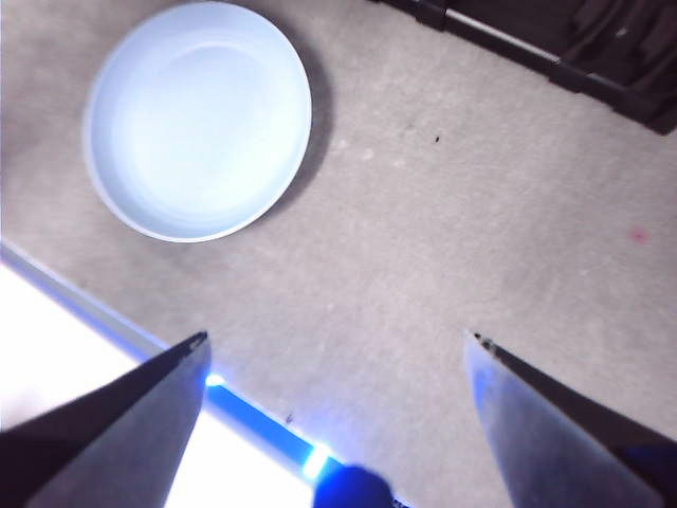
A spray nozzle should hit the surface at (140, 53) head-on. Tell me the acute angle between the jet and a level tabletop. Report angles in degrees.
38
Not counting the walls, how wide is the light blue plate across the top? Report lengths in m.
0.183
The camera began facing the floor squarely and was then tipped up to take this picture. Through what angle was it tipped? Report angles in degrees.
13
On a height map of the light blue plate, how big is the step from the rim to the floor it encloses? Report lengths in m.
0.027
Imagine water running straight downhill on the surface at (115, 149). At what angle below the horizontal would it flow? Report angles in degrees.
45
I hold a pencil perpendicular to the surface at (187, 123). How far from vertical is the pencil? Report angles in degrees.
2
